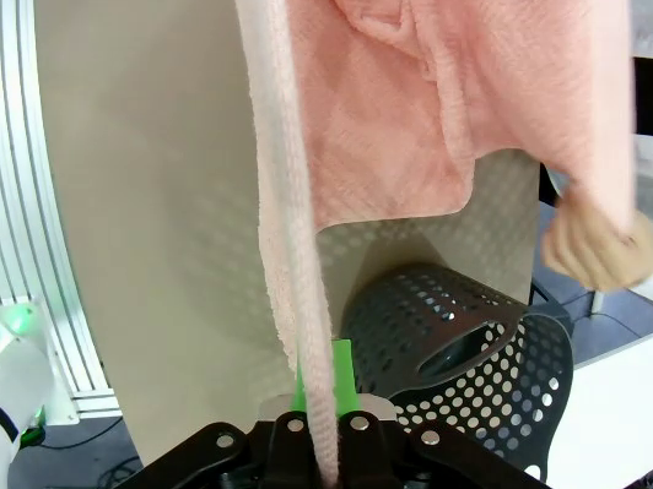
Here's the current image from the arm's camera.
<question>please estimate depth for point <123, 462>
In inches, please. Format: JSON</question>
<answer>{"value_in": 62.1}</answer>
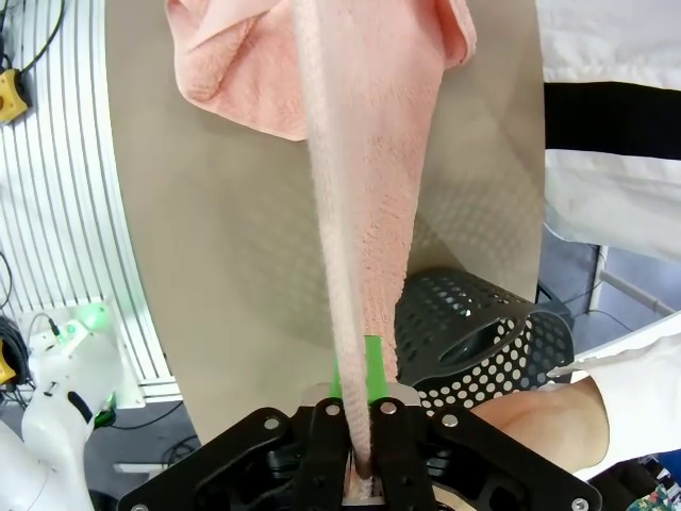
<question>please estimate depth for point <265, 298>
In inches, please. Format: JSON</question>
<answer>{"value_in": 20.0}</answer>
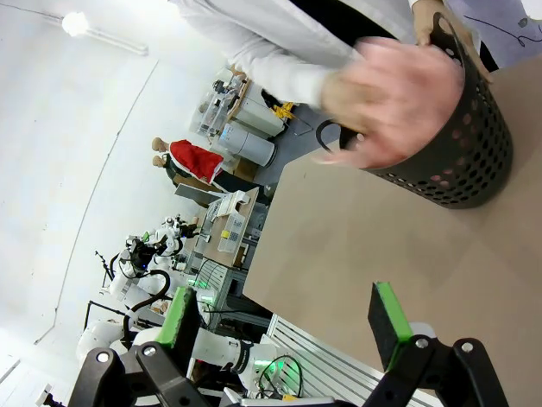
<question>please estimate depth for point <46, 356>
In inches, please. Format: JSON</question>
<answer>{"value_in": 122.9}</answer>
